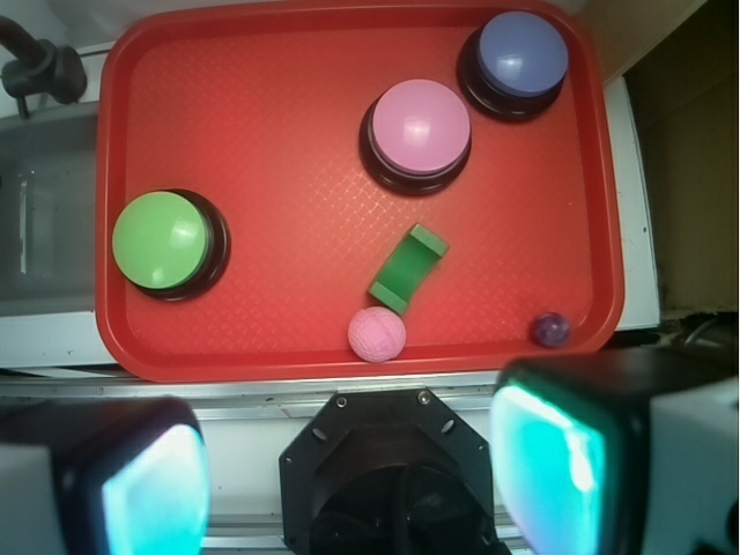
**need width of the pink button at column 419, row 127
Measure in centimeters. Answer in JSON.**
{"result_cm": 7.1}

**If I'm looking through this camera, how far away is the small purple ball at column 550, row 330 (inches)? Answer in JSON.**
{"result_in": 11.0}

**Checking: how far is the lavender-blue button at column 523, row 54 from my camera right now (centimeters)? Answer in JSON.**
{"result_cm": 27.3}

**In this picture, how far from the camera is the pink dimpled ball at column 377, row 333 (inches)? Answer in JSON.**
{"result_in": 10.7}

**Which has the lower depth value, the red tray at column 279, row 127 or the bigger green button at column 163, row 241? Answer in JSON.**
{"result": "bigger green button"}

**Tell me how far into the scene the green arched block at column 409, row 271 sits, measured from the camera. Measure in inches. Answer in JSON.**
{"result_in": 11.2}

